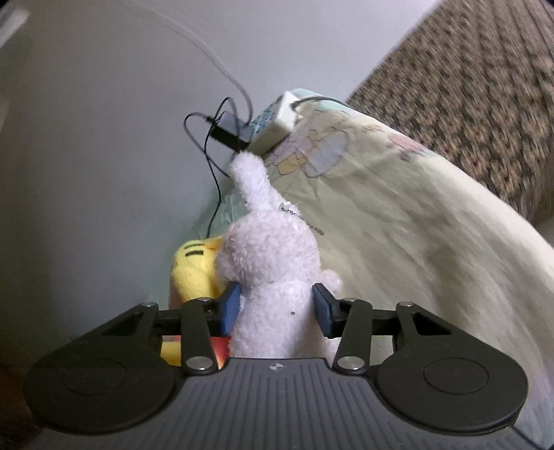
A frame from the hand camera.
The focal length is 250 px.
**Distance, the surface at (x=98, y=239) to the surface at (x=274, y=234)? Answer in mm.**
787

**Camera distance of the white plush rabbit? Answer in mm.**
125

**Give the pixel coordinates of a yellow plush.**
(x=194, y=267)

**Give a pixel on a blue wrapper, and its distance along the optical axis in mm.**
not in frame

